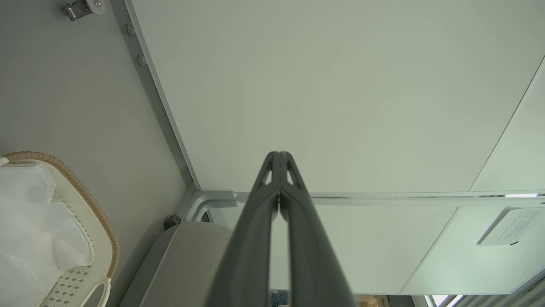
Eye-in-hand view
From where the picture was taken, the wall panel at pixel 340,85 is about 0.61 metres away.
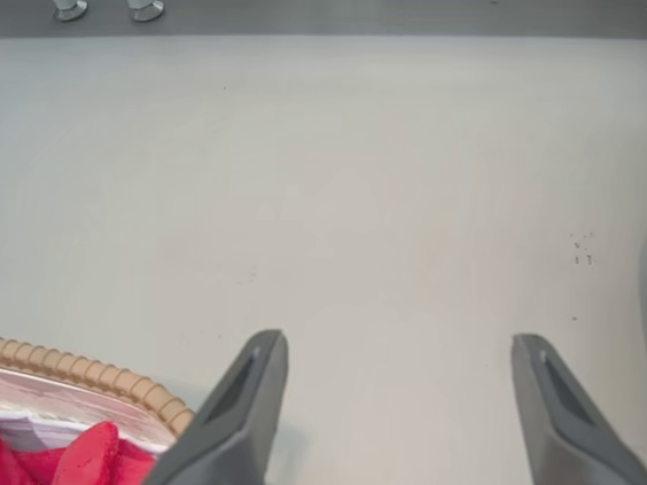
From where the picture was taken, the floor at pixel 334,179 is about 0.47 metres away.
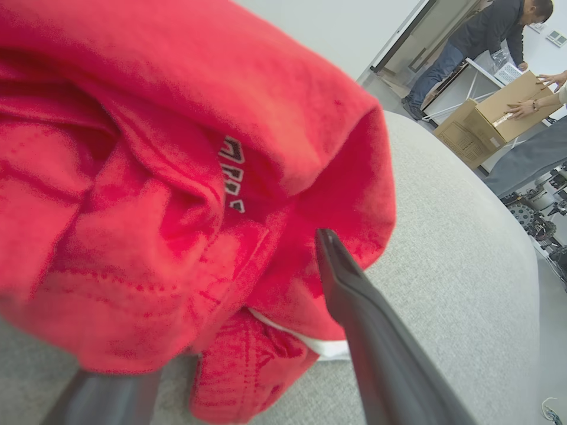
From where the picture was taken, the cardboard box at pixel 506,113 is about 2.26 metres away.
